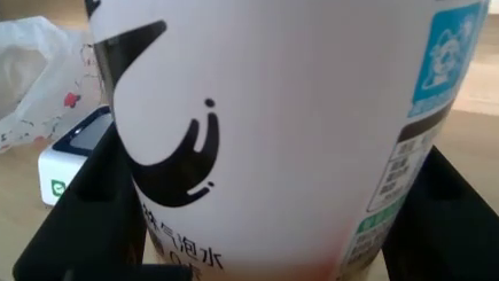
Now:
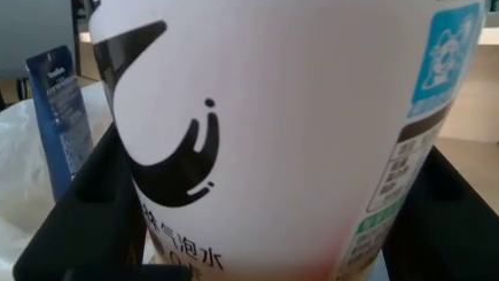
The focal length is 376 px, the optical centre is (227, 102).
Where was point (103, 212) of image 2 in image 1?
on the gripper
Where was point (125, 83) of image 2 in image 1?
on the gripper
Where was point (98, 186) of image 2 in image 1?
on the gripper
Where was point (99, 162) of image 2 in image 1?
on the gripper
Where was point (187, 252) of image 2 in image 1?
on the gripper
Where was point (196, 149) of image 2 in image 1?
on the gripper
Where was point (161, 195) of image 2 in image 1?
on the gripper
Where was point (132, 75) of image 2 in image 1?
on the gripper
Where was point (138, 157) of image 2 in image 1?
on the gripper
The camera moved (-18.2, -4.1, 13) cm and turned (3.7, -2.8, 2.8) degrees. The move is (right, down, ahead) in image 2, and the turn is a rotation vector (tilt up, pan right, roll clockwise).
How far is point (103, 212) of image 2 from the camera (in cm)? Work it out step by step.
Match in image 1: it moves with the camera, so can't triangulate
Depth by eye: about 7.9 cm
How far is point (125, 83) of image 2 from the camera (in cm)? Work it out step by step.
Match in image 1: it moves with the camera, so can't triangulate
Depth by eye: about 6.5 cm
